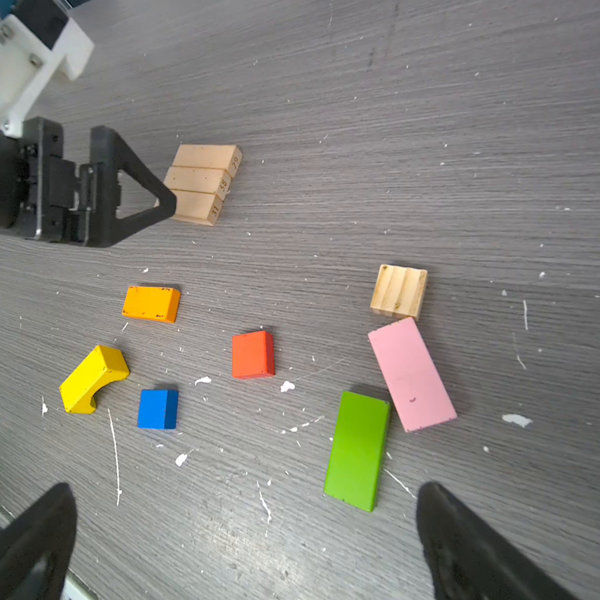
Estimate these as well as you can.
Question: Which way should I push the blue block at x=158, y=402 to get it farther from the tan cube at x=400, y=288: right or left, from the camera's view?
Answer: Left

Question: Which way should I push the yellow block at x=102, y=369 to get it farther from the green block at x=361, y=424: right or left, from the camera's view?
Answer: Left

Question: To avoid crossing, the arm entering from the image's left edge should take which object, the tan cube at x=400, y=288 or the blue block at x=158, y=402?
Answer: The blue block

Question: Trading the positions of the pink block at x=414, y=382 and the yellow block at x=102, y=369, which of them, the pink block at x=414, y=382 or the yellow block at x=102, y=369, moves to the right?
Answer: The yellow block

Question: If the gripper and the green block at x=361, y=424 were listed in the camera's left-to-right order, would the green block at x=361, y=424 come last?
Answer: Yes

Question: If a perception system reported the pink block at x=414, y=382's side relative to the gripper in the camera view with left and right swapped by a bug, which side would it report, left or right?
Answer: Left

